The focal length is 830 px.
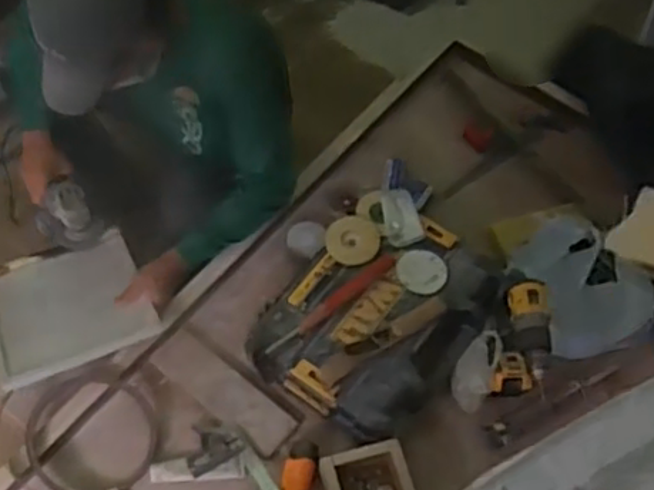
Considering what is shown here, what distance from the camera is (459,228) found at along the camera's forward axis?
1.772 meters

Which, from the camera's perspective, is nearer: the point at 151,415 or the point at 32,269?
the point at 151,415

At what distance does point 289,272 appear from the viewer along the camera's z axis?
171.1 centimetres

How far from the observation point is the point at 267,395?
4.855ft

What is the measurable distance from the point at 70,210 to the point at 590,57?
1119 mm

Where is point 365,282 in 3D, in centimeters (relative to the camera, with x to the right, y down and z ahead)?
(7.1, 7.2, 153.7)

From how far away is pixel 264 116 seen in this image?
5.300 ft

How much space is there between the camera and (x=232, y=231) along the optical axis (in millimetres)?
1642

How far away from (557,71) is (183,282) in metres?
0.919

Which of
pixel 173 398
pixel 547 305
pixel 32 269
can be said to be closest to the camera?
pixel 547 305

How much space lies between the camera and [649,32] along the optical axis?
68.38 inches

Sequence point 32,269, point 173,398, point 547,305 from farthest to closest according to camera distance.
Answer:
point 32,269
point 173,398
point 547,305

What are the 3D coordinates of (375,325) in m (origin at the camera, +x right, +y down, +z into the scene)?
(0.088, 0.148, 1.510)

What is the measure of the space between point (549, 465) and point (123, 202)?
1.546 metres

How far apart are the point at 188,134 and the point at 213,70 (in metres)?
0.267

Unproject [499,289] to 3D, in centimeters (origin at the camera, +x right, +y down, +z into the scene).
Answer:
(32.5, 8.6, 156.3)

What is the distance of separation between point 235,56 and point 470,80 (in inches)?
23.97

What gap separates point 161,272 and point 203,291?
0.086 metres

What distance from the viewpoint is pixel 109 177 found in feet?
5.688

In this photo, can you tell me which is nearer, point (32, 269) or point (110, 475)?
point (110, 475)

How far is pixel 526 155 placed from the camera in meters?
1.832

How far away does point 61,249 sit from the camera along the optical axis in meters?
1.744
